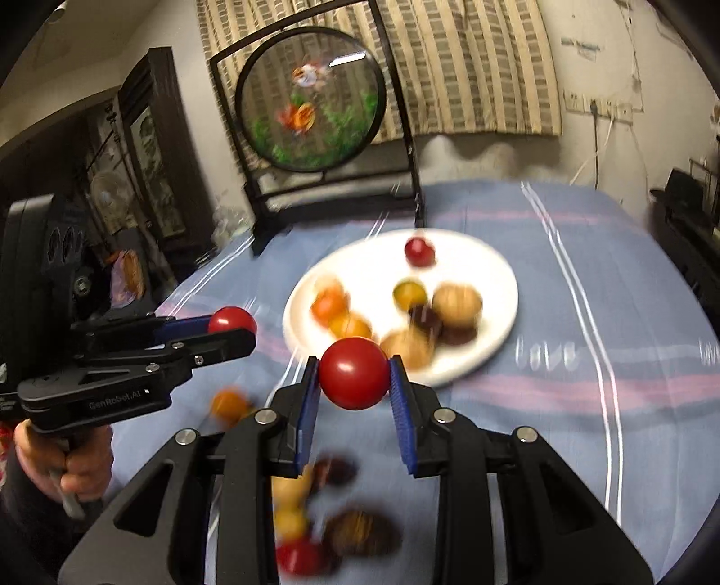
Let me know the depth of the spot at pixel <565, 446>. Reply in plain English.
Measured from the camera, the spot at pixel <565, 446> is 137 mm away.
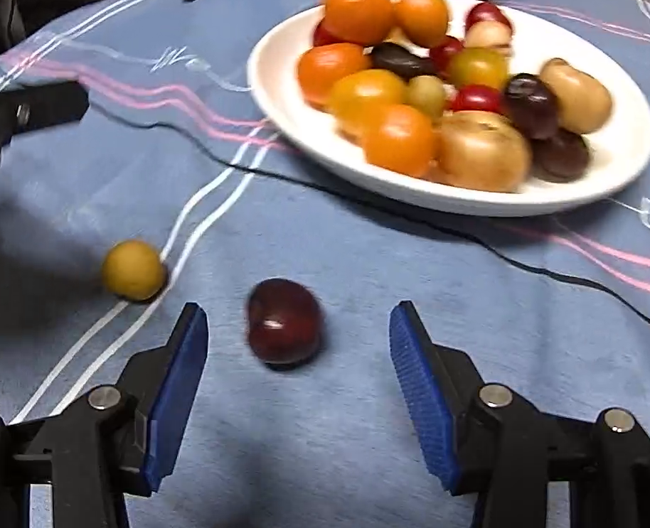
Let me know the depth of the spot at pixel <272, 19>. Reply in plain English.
Measured from the camera, the spot at pixel <272, 19> is 349 mm away.
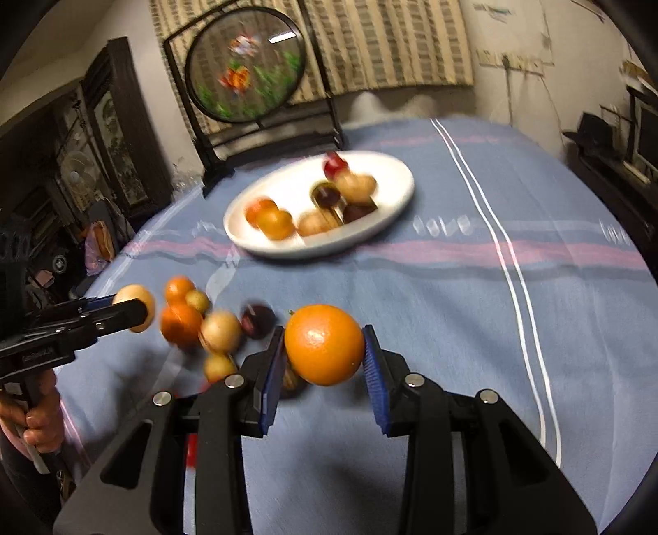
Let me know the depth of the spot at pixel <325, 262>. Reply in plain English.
Measured from the camera, the spot at pixel <325, 262> is 255 mm away.
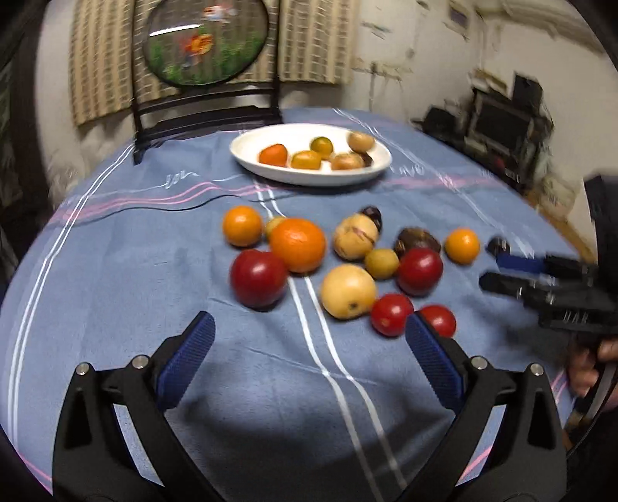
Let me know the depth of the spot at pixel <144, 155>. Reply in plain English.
Measured from the camera, the spot at pixel <144, 155> is 403 mm away.
